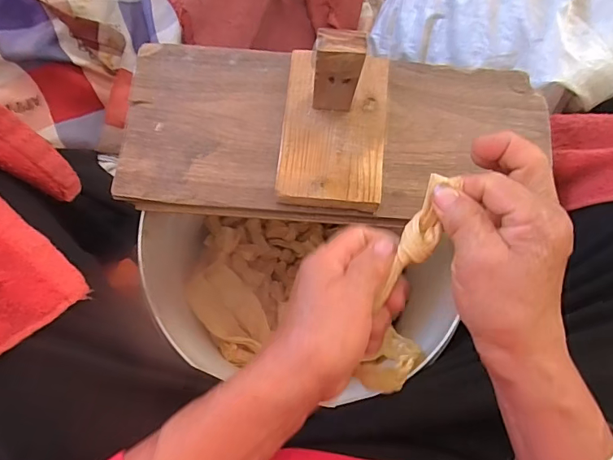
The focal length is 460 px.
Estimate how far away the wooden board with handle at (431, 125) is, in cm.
36.1
